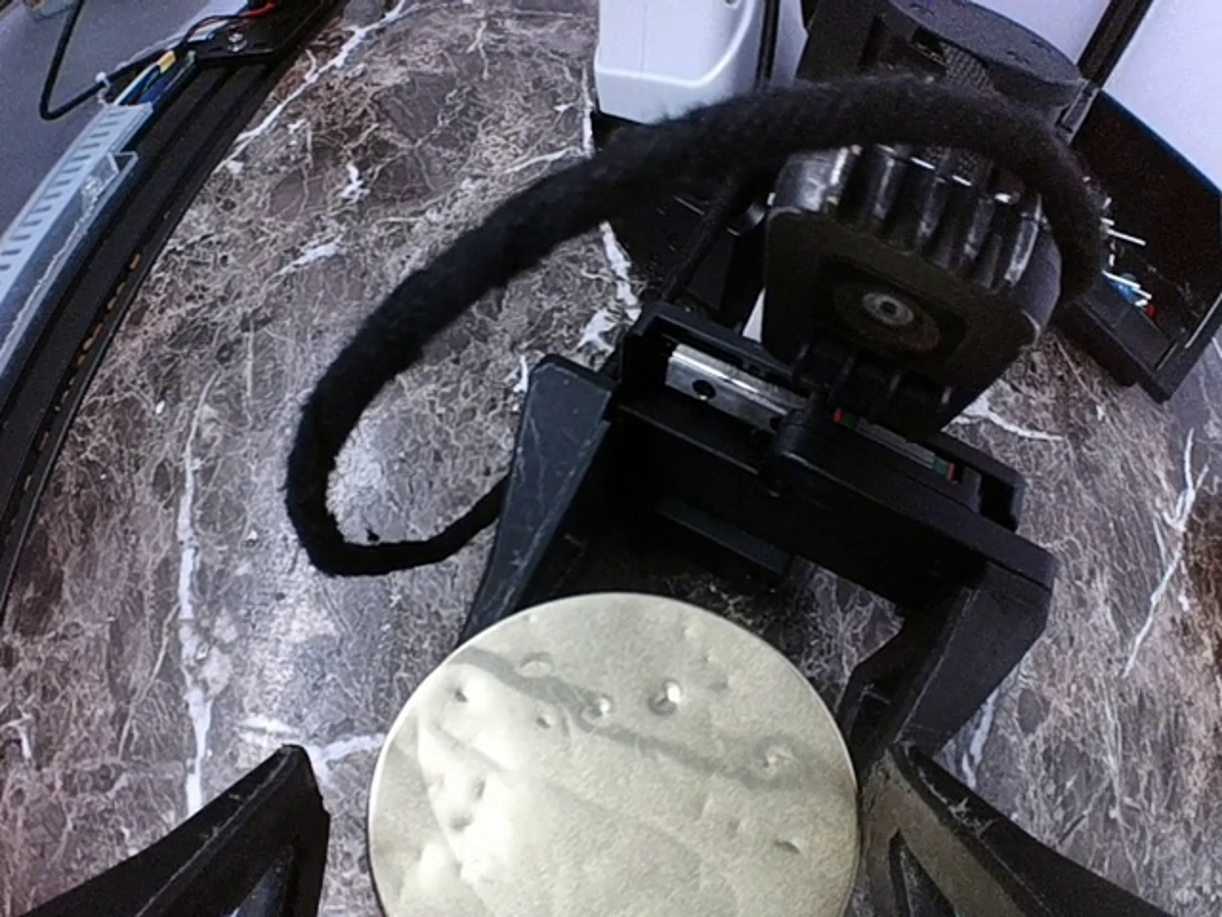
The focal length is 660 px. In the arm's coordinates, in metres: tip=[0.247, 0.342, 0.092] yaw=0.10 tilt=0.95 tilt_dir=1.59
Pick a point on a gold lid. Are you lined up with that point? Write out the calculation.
Gold lid: pixel (617, 753)
Going straight down, the gripper lands at: (594, 791)
Offset right in the image ≈ 0.004 m
Offset up in the image ≈ 0.006 m
Image right, in the arm's axes = (cos(yaw), sin(yaw)) = (cos(0.10), sin(0.10)) = (0.995, 0.100)
Image up, in the arm's axes = (-sin(yaw), cos(yaw)) = (-0.100, 0.995)
Move = offset right * image right + offset up * image up = 0.004 * (0.995, 0.100) + 0.006 * (-0.100, 0.995) = (0.003, 0.006) m
Target = tip + move = (0.247, 0.342) + (0.003, 0.006) = (0.250, 0.348) m
Distance to move = sqrt(0.003^2 + 0.006^2) = 0.007 m
Lined up (within 0.02 m)? 0.007 < 0.02, so yes
